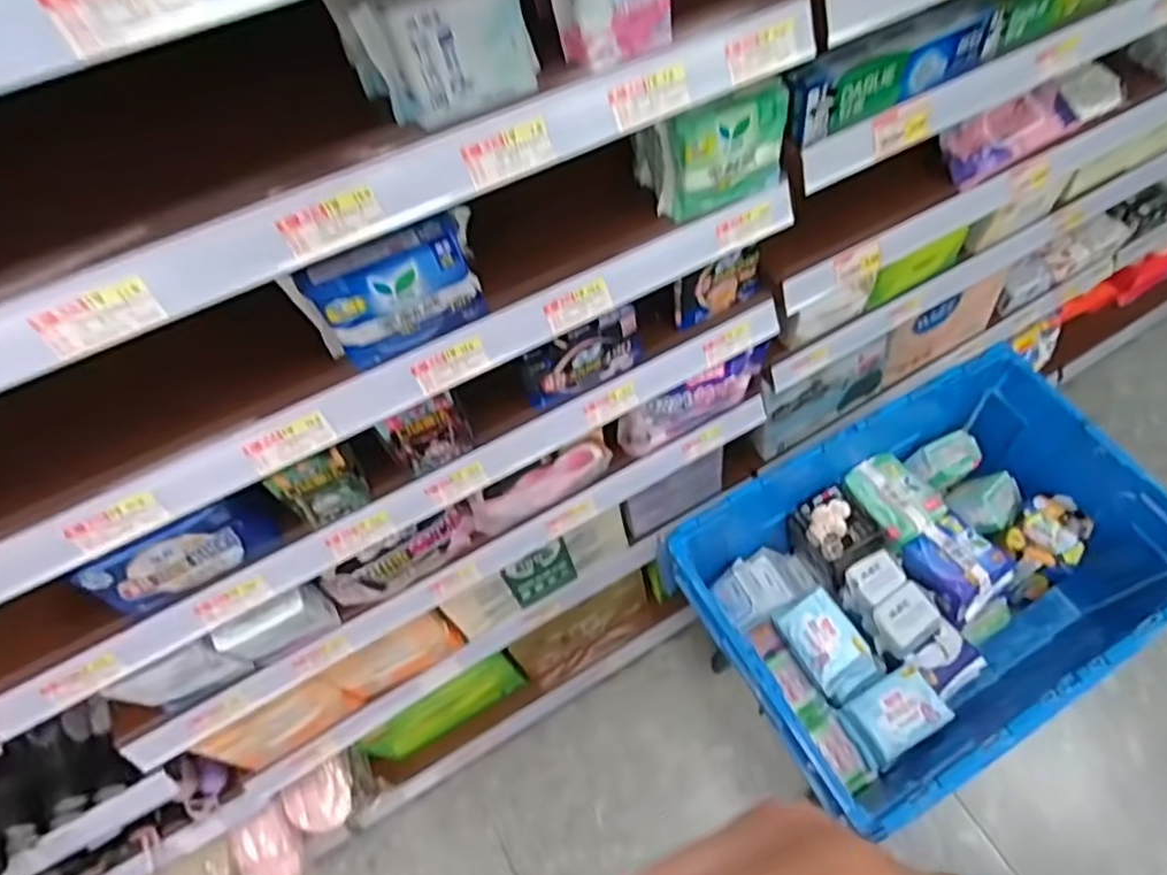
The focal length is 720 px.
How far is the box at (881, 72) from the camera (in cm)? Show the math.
Endpoints: (790, 113), (998, 18)
True size ≈ 22.8 cm
Apparent size = √((998 - 790)² + (113 - 18)²) = 229 px
Depth = focal length × true size / apparent size = 720 × 22.8 / 229 = 71.7 cm
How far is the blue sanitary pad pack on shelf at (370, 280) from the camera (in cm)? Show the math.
Endpoints: (280, 286), (470, 210)
True size ≈ 16.4 cm
Apparent size = √((470 - 280)² + (286 - 210)²) = 205 px
Depth = focal length × true size / apparent size = 720 × 16.4 / 205 = 57.6 cm
